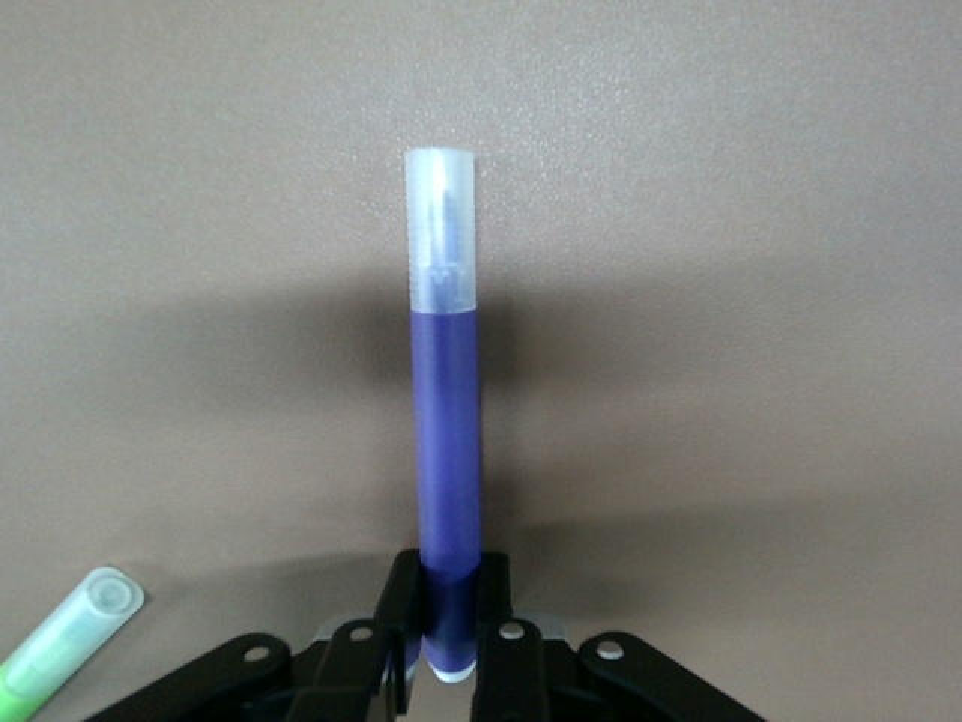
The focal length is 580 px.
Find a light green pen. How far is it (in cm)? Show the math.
Pixel: (60, 655)
Opposite edges: (41, 624), (81, 664)
Size in the image = sqrt((81 - 41)**2 + (664 - 624)**2) = 57 px
Actual size ~ 1.5 cm
Depth = focal length * actual size / size in the image = 580 * 1.5 / 57 = 15.3 cm
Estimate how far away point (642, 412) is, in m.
0.145
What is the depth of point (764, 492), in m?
0.150
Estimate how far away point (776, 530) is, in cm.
15.2
